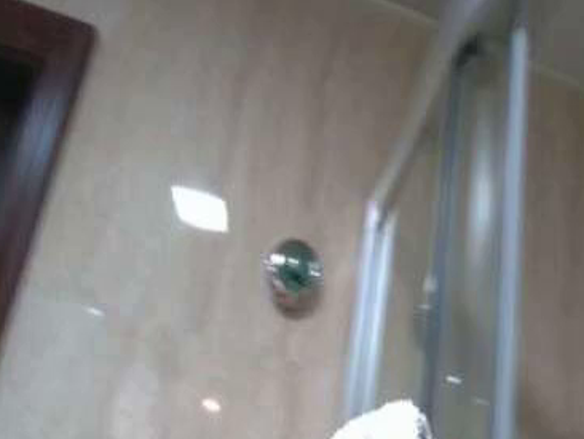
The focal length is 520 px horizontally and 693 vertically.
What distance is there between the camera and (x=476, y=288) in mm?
464

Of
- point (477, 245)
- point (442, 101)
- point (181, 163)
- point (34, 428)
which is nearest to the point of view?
point (477, 245)

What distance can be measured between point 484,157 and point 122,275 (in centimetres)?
59.4

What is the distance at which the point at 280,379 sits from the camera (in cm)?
83.7

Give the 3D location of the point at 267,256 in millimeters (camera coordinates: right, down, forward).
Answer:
(-39, 48, 897)

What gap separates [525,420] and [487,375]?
0.52 m

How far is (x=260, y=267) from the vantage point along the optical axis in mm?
890

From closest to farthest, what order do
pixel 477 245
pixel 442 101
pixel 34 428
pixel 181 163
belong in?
pixel 477 245, pixel 442 101, pixel 34 428, pixel 181 163

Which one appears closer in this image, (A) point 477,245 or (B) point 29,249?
(A) point 477,245

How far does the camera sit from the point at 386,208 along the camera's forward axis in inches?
33.26

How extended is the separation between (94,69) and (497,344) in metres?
0.80

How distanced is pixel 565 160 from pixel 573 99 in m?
0.10

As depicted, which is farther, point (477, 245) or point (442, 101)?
point (442, 101)

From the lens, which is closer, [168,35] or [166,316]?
[166,316]

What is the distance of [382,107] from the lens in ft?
3.27

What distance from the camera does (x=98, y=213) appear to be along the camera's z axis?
0.90 metres

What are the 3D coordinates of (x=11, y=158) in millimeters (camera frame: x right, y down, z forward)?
(-431, -67, 905)

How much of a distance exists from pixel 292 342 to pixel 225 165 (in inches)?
10.24

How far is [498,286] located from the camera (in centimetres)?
42.4

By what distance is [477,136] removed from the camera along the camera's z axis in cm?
54.1

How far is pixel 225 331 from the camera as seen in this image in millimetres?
855

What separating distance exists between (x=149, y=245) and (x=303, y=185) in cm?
26.6

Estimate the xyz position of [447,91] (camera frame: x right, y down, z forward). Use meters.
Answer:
(0.193, -0.119, 0.634)
